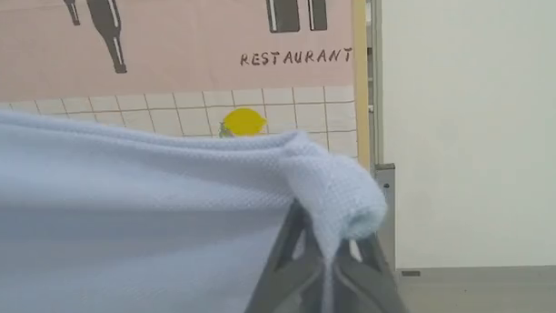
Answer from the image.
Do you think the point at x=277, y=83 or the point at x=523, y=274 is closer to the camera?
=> point at x=277, y=83
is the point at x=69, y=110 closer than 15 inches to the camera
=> no
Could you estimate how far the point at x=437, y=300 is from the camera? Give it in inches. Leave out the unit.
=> 41.7
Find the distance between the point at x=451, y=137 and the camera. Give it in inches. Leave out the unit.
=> 35.5
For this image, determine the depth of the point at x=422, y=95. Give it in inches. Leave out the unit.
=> 34.3
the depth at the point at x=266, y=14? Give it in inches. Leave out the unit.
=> 26.6
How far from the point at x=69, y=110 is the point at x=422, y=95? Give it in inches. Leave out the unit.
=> 25.4
